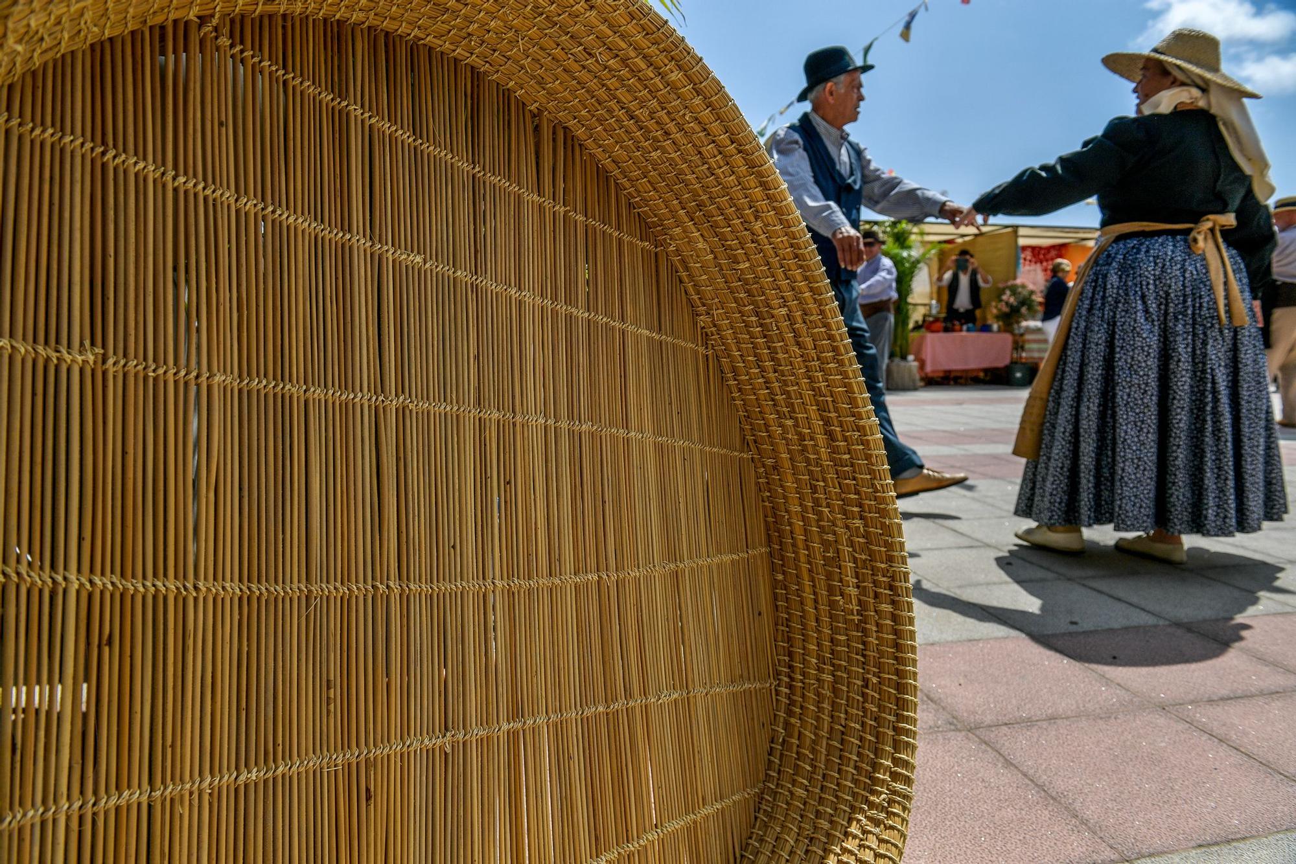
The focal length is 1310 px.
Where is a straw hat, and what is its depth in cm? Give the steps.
Pixel: (1179, 54)
Opposite edges: (1103, 57), (1258, 93)
Span in the image = √((1258 - 1103)² + (93 - 57)²) = 159 px
True span ≈ 53.6 cm
Depth = focal length × true span / span in the image = 1310 × 53.6 / 159 = 441.6 cm
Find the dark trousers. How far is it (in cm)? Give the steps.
Pixel: (873, 379)
Opposite edges: (840, 284), (902, 473)
Span in the image = √((902 - 840)² + (473 - 284)²) = 199 px
True span ≈ 75.2 cm
Depth = focal length × true span / span in the image = 1310 × 75.2 / 199 = 495.0 cm
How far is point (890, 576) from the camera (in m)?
2.393
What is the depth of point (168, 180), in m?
2.036
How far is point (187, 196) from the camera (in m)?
2.049
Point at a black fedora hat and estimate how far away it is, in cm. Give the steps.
Pixel: (828, 67)
Opposite edges: (797, 96), (853, 57)
Span in the image = √((853 - 797)² + (96 - 57)²) = 68 px
True span ≈ 24.1 cm
Depth = focal length × true span / span in the image = 1310 × 24.1 / 68 = 464.3 cm
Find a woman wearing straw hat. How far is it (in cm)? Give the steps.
Pixel: (1155, 321)
Opposite edges: (1139, 550), (1178, 30)
Span in the image = √((1178 - 1139)² + (550 - 30)²) = 521 px
True span ≈ 176.4 cm
Depth = focal length × true span / span in the image = 1310 × 176.4 / 521 = 443.5 cm
